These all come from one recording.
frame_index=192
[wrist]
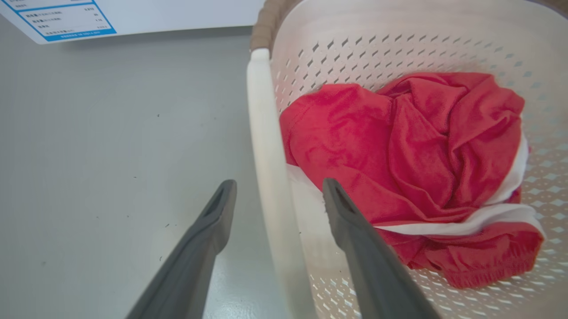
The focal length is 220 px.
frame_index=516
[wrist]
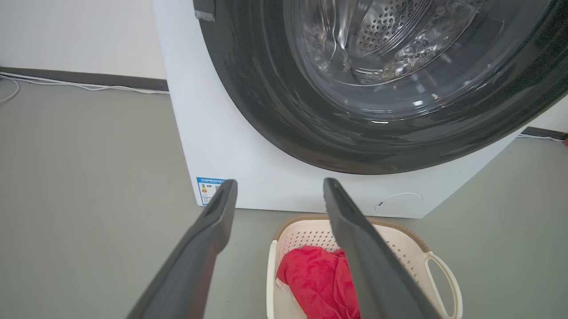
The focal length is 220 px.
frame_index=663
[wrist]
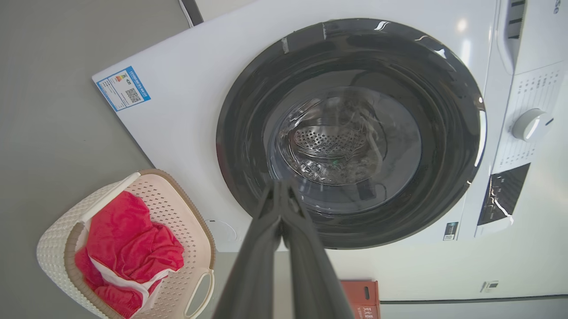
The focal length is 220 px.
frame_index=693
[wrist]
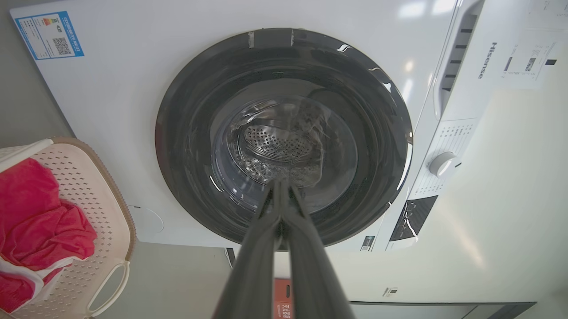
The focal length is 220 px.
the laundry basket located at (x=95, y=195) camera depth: 487 mm.
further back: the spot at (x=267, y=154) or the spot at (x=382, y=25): The spot at (x=267, y=154).
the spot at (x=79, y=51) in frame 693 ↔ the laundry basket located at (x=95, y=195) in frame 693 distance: 313 mm.
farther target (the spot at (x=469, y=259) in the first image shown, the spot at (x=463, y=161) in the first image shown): The spot at (x=463, y=161) in the first image shown.
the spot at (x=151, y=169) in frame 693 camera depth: 572 mm.
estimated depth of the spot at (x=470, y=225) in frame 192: 174 mm.
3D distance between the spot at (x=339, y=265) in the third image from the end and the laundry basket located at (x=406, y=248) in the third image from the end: 153 mm.
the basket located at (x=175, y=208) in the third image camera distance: 565 mm.
